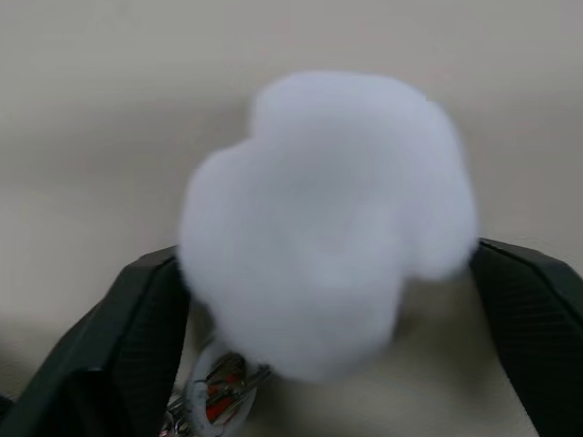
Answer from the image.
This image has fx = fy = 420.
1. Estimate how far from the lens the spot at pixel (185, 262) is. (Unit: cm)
7.6
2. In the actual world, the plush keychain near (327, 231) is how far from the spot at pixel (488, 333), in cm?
4.9
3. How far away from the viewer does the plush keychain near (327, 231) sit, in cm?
7.2
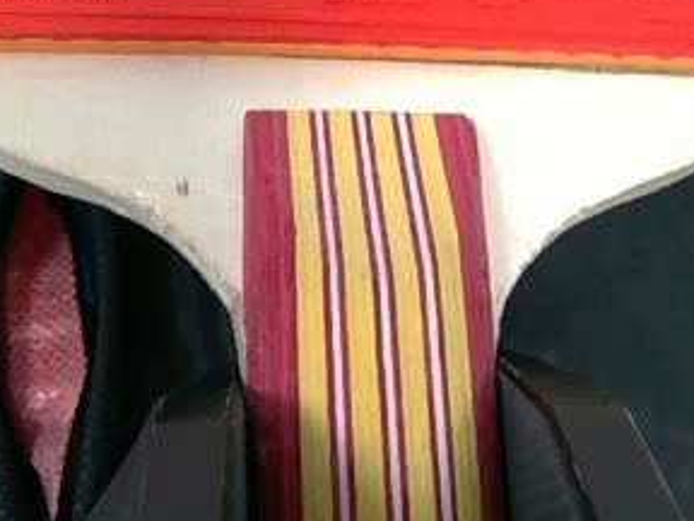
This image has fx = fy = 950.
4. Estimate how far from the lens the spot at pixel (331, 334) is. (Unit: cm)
8.7
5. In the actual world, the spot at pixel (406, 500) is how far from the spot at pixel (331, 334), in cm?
1.6
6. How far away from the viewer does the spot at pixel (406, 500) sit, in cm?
8.2
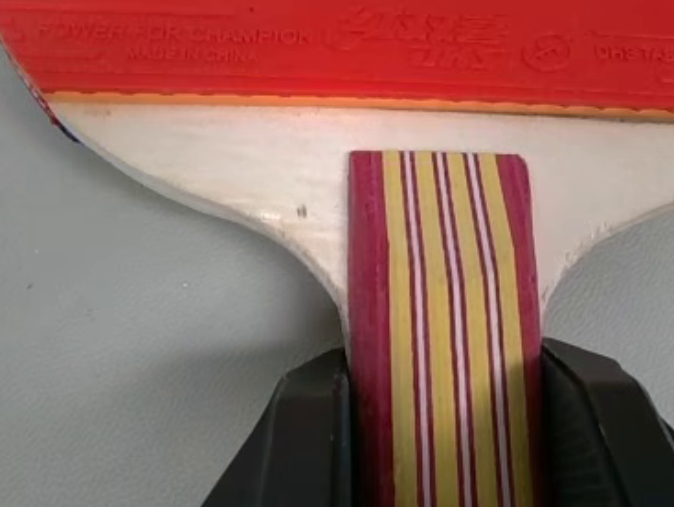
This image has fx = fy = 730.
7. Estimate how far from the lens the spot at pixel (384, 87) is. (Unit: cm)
10.6
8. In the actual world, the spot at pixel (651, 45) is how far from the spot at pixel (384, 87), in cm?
4.3
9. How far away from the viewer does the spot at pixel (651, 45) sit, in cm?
11.2
